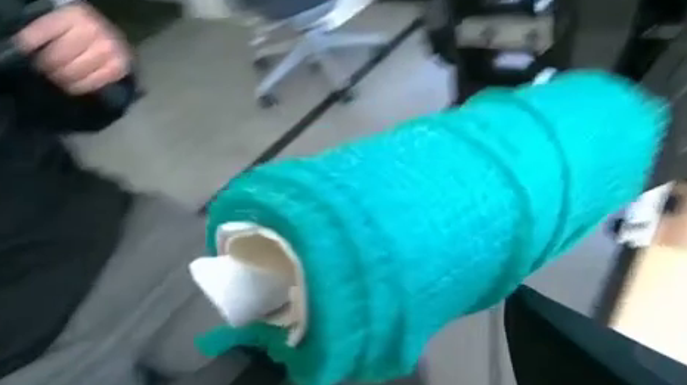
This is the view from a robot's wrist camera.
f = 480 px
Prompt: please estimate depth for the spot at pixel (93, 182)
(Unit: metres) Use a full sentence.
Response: The spot at pixel (93, 182) has a depth from the camera of 0.64 metres.

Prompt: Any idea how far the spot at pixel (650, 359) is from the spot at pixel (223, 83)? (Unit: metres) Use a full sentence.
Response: The vector from the spot at pixel (650, 359) to the spot at pixel (223, 83) has a length of 2.64 metres.

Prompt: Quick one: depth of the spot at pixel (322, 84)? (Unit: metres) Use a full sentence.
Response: The range from the camera to the spot at pixel (322, 84) is 2.32 metres.

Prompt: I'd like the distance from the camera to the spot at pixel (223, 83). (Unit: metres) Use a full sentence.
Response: Measured from the camera, the spot at pixel (223, 83) is 2.56 metres away.

